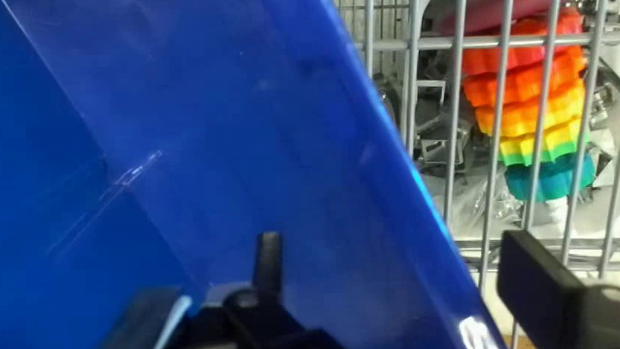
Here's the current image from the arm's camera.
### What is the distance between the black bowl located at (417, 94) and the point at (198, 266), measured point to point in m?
not in frame

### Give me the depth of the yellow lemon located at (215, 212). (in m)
no yellow lemon visible

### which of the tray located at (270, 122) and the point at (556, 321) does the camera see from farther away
the tray located at (270, 122)

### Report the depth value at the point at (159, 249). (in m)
0.260 m

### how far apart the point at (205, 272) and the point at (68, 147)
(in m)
0.088 m

